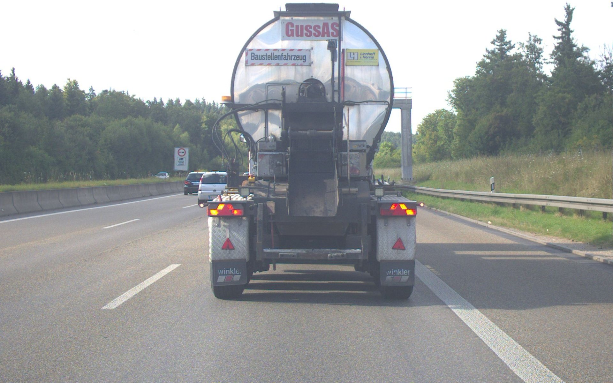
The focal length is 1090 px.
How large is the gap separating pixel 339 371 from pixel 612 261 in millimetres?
11862

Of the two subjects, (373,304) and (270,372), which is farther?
(373,304)

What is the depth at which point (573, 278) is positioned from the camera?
16085 mm

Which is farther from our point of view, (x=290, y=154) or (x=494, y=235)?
(x=494, y=235)

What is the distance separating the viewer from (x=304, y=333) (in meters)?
10.3

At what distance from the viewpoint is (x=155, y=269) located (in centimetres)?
1715

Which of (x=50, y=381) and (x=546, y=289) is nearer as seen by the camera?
(x=50, y=381)

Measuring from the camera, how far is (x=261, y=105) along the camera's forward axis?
12.9 m

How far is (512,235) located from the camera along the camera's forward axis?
27.2 meters

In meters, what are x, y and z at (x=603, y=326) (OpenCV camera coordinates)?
(3.03, 1.40, 11.06)

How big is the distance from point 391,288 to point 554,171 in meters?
38.3

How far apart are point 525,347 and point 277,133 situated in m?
4.62

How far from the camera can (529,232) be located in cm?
2770

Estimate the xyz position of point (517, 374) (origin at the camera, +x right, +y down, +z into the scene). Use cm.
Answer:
(162, 141, 834)

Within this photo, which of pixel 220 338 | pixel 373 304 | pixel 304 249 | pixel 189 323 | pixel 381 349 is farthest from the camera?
pixel 304 249

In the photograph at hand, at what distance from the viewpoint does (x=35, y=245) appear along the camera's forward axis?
22.3m

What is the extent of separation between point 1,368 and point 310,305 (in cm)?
479

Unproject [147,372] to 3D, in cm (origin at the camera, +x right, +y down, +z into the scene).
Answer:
(-118, 139, 825)

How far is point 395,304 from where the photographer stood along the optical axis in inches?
499

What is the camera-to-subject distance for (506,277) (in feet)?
53.2

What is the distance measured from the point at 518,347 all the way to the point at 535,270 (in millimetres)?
7854

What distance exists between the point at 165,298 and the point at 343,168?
8.73 feet

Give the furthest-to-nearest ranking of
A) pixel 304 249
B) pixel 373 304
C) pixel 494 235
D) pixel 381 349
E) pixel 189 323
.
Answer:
pixel 494 235 → pixel 304 249 → pixel 373 304 → pixel 189 323 → pixel 381 349
